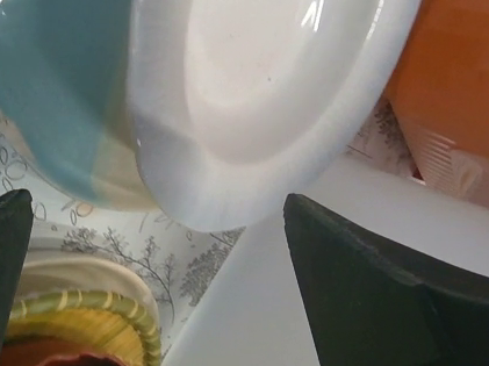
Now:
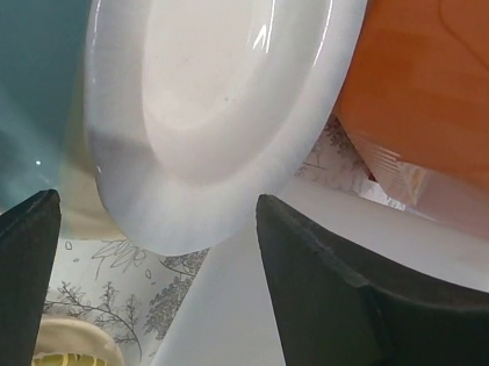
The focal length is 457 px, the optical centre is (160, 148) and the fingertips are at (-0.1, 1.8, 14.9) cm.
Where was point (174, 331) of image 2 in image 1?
[207, 301]
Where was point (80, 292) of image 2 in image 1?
[124, 241]
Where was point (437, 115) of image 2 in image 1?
out of view
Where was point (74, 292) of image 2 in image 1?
[118, 240]
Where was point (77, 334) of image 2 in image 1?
[119, 279]
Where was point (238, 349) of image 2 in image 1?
[273, 319]
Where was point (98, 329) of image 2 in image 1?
[139, 278]
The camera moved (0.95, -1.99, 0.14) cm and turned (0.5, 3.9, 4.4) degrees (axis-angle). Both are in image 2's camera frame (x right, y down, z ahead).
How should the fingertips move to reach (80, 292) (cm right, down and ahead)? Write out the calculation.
Same point in image 1: (124, 241)
Lens distortion: small
With the camera's turn undone = (124, 241) rotated by (-0.5, -3.9, -4.4) degrees = (100, 250)
Shift in y = 250 - 292 = -42 px
Pixels from centre = 250 - 148 = 102 px
Depth = (focal length · move down - pixels from centre · move ahead) / shift = (457 · (-1.99) - 102 · 0.14) / (-42) = (-909.43 - 14.28) / (-42) = -923.71 / (-42) = 22.0 cm
Right of the camera = (x - centre x) · depth / focal length = (80 - 160) · 22.0 / 457 = -3.9 cm
Down from the camera = (y - centre y) · depth / focal length = (292 - 148) · 22.0 / 457 = 6.9 cm
Offset = (right, down, depth) - fingertips = (-3.9, 6.9, 22.0) - (-0.1, 1.8, 14.9) = (-3.8, 5.1, 7.1) cm
If I closed now, would that point be between the fingertips? no
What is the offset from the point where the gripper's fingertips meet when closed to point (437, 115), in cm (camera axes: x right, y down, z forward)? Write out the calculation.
Same point in image 1: out of view, so can't triangulate
Depth by eye ≈ 26.9 cm
Right of the camera ≈ 16.5 cm
Down from the camera ≈ -1.9 cm
Offset = (right, down, depth) - fingertips = (16.5, -1.9, 26.9) - (-0.1, 1.8, 14.9) = (16.6, -3.7, 12.0) cm
If I closed now, would that point be between the fingertips? no
